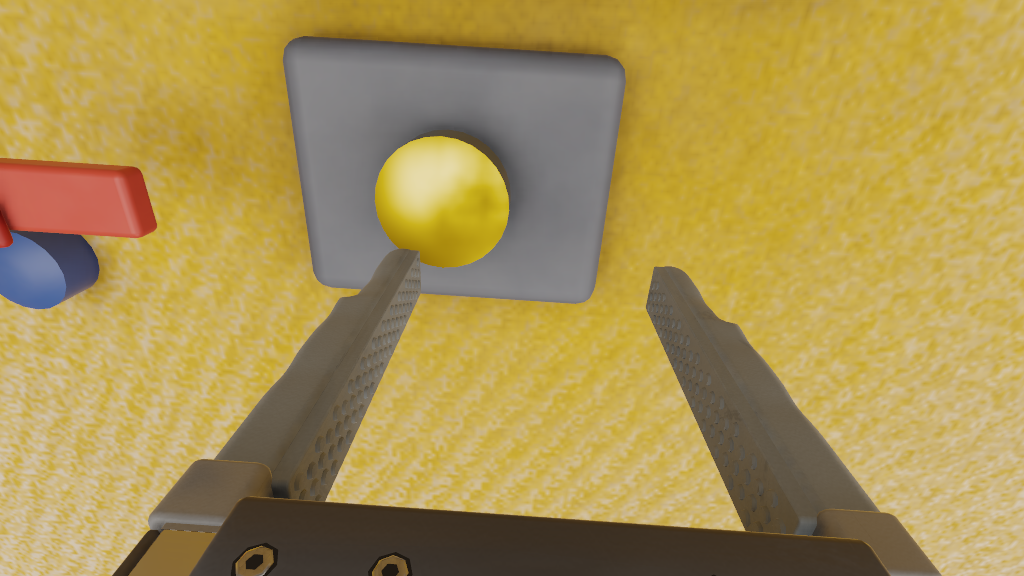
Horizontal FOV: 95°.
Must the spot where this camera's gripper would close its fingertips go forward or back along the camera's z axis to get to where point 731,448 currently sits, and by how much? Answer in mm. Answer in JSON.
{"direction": "back", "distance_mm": 70}

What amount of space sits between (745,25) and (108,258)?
35.3 centimetres

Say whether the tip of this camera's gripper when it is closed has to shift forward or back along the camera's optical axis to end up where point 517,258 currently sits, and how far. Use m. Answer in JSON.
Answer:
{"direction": "forward", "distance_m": 0.067}

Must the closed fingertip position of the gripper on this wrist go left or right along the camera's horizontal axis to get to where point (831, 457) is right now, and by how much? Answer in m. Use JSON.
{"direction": "right", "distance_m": 0.050}

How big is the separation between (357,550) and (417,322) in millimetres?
230

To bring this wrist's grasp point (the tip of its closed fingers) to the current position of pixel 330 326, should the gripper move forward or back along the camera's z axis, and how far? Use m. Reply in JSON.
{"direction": "back", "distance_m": 0.052}

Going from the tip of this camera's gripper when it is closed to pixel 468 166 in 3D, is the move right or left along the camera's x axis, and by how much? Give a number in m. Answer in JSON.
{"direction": "left", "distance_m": 0.025}

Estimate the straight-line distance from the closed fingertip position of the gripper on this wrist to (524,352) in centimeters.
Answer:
12.8

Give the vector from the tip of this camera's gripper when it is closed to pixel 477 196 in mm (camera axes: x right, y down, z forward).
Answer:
(-22, -34, 23)

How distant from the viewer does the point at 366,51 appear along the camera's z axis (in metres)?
0.198

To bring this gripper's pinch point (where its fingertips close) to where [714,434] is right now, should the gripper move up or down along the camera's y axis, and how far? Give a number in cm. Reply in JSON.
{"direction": "down", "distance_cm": 3.6}

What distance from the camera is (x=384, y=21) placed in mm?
212

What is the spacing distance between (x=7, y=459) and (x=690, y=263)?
0.496 meters

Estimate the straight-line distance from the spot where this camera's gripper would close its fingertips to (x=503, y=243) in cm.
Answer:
6.8

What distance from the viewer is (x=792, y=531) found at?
76 millimetres

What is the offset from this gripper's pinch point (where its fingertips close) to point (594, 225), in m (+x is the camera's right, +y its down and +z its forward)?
(0.031, -0.027, 0.059)

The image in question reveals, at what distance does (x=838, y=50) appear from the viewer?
211mm

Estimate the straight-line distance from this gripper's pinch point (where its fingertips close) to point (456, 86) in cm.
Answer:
9.4

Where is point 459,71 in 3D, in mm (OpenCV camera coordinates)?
(-22, -91, 198)

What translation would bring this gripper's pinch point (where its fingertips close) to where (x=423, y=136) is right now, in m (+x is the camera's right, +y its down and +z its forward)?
(-0.043, -0.057, 0.021)
